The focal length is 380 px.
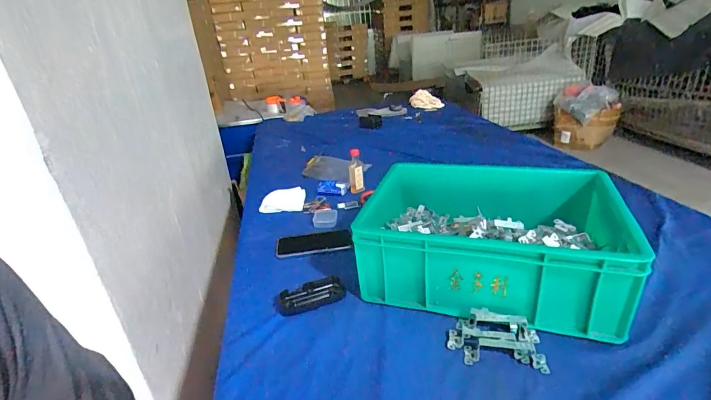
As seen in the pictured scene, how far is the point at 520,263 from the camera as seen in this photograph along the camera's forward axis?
52.1 centimetres

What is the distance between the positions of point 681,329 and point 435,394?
359 mm

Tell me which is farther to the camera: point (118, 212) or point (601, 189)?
point (118, 212)

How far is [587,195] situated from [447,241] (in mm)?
331

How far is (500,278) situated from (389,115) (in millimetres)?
1306

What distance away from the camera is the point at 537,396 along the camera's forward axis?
0.47 meters

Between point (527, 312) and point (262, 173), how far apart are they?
1163mm

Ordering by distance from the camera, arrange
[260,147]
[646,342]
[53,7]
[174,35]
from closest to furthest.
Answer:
1. [646,342]
2. [53,7]
3. [174,35]
4. [260,147]

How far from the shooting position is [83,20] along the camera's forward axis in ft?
2.60

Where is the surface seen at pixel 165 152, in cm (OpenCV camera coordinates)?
(-58.6, -14.6, 117.0)

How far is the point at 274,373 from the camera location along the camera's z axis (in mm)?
531

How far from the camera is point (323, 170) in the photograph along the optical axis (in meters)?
1.16

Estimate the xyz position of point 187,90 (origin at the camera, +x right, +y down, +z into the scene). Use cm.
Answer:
(-60.6, -39.5, 136.5)

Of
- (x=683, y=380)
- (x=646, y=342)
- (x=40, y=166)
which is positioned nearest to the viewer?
(x=683, y=380)

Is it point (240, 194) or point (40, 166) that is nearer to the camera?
point (40, 166)

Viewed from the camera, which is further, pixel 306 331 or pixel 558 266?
pixel 306 331

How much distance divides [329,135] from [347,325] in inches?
41.68

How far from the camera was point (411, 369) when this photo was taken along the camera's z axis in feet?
1.70

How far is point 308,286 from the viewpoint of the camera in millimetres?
666

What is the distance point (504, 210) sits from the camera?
75.9 cm

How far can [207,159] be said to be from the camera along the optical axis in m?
1.53

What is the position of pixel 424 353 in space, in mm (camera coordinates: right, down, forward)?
(98, 217, 538)

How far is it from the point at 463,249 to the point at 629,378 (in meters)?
0.25
